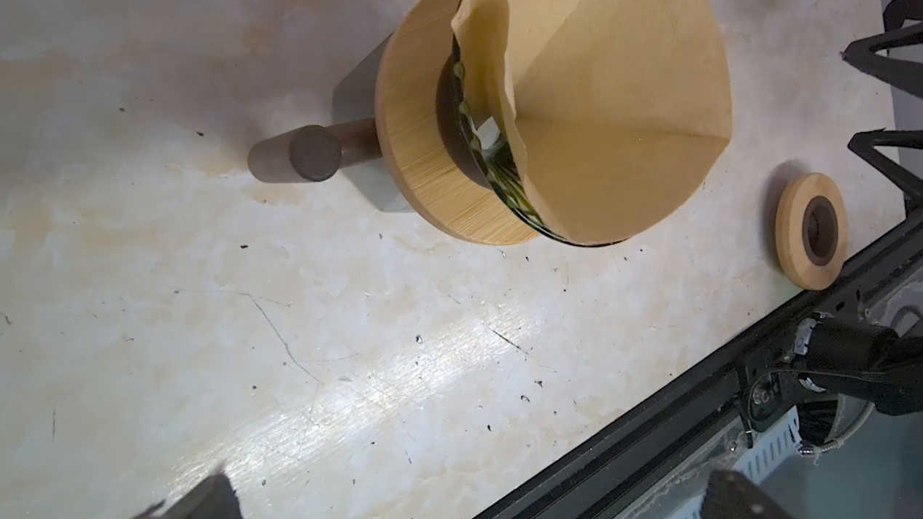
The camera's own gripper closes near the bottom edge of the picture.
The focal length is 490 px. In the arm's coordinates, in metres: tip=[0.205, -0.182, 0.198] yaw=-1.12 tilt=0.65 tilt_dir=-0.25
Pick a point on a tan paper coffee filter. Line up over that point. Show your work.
Tan paper coffee filter: at (584, 25)
Going straight down, the gripper lands at: (307, 336)
Offset right in the picture: about 0.075 m
Offset up in the picture: about 0.120 m
Picture right, in the arm's axes = (cos(yaw), sin(yaw)) = (cos(-1.12), sin(-1.12)) = (0.436, -0.900)
Picture up, in the arm's axes = (-sin(yaw), cos(yaw)) = (0.900, 0.436)
Move = offset right * picture right + offset up * picture up = 0.075 * (0.436, -0.900) + 0.120 * (0.900, 0.436) = (0.141, -0.015) m
New position = tip + move = (0.205, -0.182) + (0.141, -0.015) = (0.346, -0.197) m
Length of the move = sqrt(0.141^2 + (-0.015)^2) = 0.142 m
Lined up to begin with (within 0.02 m)? 0.142 >= 0.02, so no
